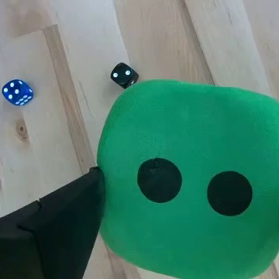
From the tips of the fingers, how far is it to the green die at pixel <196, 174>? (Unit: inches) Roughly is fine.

Roughly 1 inch

